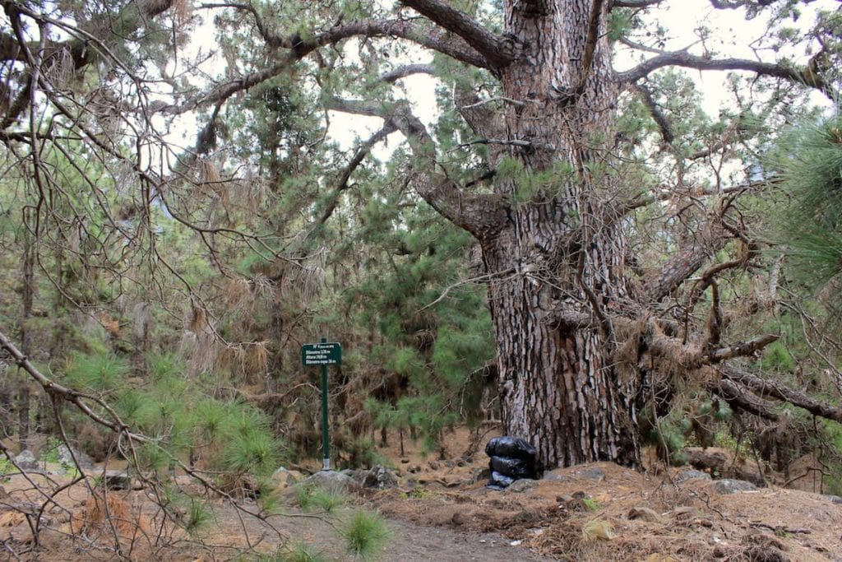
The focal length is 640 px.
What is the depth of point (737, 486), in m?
4.793
